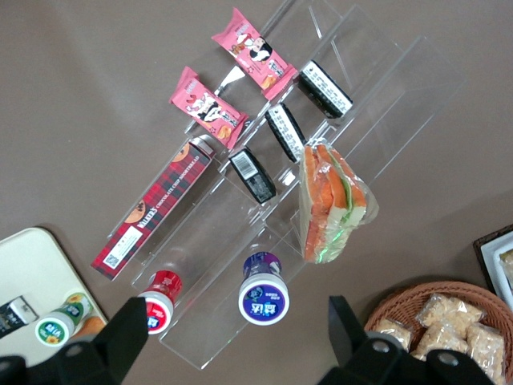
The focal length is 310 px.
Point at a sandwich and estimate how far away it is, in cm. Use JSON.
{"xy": [330, 205], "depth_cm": 29.3}
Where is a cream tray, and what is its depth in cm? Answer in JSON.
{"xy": [32, 260], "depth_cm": 56.4}
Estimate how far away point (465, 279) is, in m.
0.582
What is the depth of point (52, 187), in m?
0.537
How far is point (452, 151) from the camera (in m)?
0.529
